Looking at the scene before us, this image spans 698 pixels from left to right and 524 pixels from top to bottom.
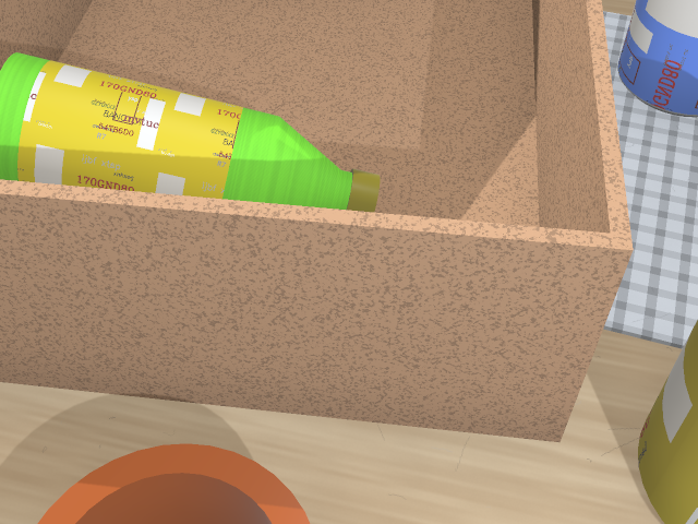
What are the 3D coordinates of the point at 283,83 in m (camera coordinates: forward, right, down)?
(0.504, -0.039, -0.105)

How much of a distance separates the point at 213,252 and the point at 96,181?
0.368 ft

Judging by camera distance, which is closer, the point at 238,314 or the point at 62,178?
the point at 238,314

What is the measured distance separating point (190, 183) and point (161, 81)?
0.510 ft

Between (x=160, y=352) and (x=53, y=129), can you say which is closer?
(x=160, y=352)

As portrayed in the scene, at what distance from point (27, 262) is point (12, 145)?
83 mm

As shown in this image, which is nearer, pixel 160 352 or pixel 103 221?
pixel 103 221

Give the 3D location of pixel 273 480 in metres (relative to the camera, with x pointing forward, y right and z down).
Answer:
(0.290, -0.026, 0.074)

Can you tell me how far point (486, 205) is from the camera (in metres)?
0.438

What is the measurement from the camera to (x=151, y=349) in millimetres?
338

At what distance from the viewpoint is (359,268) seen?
28.4cm

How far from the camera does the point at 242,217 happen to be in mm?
272

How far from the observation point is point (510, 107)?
0.489 meters

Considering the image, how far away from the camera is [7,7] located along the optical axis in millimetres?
451

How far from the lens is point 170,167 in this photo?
0.371 meters

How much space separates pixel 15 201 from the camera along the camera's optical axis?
0.918ft

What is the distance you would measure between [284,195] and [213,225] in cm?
10.9
